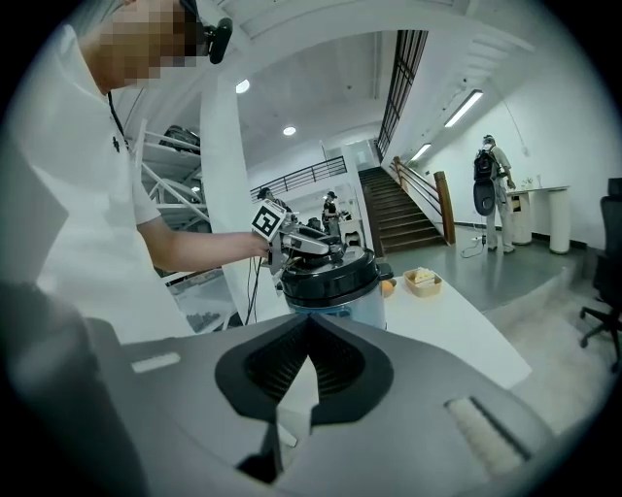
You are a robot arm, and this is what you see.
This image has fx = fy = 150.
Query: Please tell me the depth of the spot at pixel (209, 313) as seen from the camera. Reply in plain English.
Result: The spot at pixel (209, 313) lies at roughly 0.871 m from the camera.
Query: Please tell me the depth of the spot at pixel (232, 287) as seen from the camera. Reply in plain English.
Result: The spot at pixel (232, 287) lies at roughly 0.932 m from the camera.
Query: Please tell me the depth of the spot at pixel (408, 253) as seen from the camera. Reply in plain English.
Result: The spot at pixel (408, 253) lies at roughly 2.224 m from the camera.
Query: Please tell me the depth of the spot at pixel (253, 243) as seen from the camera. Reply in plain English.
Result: The spot at pixel (253, 243) lies at roughly 0.351 m from the camera.
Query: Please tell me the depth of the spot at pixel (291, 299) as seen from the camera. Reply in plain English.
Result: The spot at pixel (291, 299) lies at roughly 0.295 m from the camera.
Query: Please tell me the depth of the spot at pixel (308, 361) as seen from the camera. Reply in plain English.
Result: The spot at pixel (308, 361) lies at roughly 0.320 m from the camera.
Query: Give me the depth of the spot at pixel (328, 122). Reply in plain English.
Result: The spot at pixel (328, 122) lies at roughly 5.201 m from the camera.
